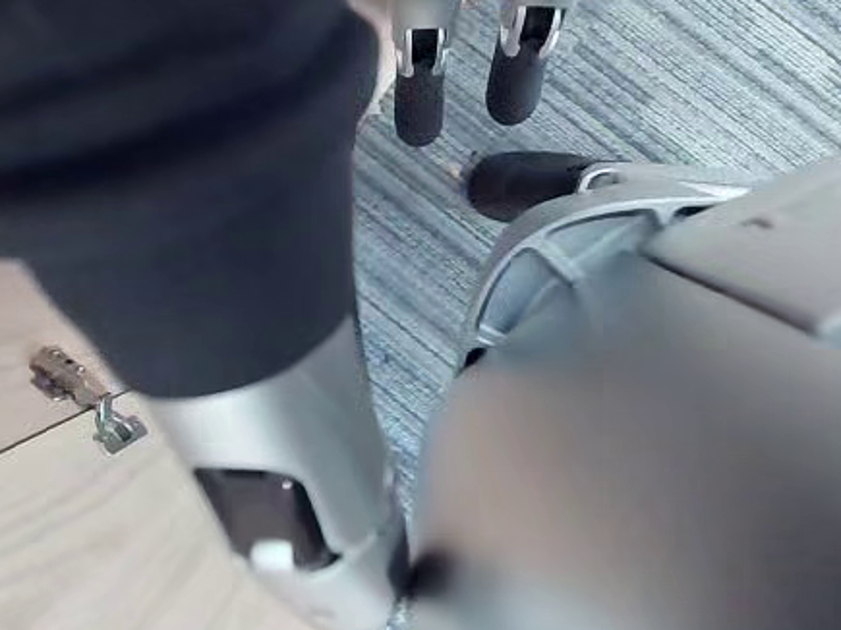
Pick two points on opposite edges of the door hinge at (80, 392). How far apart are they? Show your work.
True size ~ 10.5 cm
Edges: (37, 351), (134, 442)
Apparent size = sqrt((134 - 37)**2 + (442 - 351)**2) = 133 px
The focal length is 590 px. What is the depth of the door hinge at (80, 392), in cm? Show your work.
Depth = focal length * true size / apparent size = 590 * 10.5 / 133 = 46.6 cm
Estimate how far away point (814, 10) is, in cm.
51.6
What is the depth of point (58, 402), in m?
0.439
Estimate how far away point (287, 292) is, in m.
0.061
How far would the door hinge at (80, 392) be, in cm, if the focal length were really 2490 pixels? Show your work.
Depth = focal length * true size / apparent size = 2490 * 10.5 / 133 = 196.6 cm
